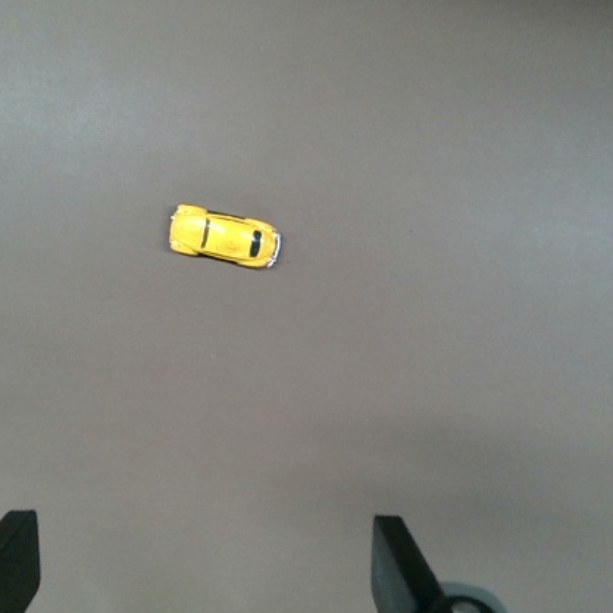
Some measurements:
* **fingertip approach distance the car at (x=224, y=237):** 40 centimeters.
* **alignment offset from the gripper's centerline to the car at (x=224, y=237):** Left: 1 centimeter and up: 9 centimeters.
